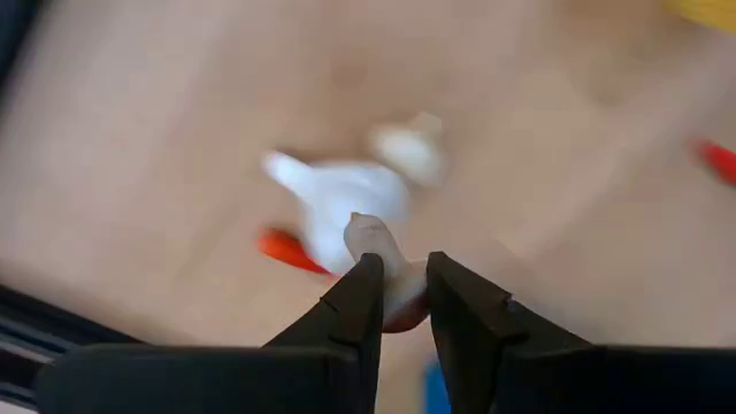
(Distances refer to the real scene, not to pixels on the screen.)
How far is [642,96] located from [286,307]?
25.9 centimetres

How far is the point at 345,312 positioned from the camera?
69mm

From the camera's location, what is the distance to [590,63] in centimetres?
20.4

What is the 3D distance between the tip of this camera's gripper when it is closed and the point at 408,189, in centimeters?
12.2

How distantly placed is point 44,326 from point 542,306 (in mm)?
337

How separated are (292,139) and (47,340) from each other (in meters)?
0.20

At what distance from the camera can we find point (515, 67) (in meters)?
0.20

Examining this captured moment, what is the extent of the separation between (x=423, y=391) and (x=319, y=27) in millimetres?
268

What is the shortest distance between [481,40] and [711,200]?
0.679 ft

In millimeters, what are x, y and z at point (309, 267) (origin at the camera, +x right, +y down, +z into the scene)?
(-39, 36, 240)

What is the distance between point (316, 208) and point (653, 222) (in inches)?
9.24

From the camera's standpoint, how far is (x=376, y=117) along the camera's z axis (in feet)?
0.67

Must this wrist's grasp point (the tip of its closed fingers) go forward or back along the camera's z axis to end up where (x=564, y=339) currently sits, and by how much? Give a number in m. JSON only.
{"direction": "back", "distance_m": 0.050}

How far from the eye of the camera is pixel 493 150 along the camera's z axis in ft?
0.72

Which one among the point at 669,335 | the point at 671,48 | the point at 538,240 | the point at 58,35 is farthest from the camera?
the point at 669,335

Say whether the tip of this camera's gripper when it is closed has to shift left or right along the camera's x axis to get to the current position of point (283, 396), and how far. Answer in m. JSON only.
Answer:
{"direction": "left", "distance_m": 0.018}

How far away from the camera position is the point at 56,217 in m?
0.21

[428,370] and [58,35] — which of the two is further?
[428,370]

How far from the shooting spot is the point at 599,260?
0.27m

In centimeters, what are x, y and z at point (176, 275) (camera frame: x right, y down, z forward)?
(-12.4, 4.1, 23.7)

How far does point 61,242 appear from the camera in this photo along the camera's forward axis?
0.716ft

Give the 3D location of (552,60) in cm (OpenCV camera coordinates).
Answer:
(9.8, -8.1, 20.0)

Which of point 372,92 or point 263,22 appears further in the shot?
point 372,92

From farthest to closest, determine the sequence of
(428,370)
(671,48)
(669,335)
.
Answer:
(669,335)
(428,370)
(671,48)

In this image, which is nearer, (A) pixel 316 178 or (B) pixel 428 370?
(A) pixel 316 178

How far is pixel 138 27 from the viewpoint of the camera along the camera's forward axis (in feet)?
0.57

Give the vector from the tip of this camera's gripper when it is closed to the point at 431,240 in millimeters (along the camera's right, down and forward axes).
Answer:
(30, 1, 137)
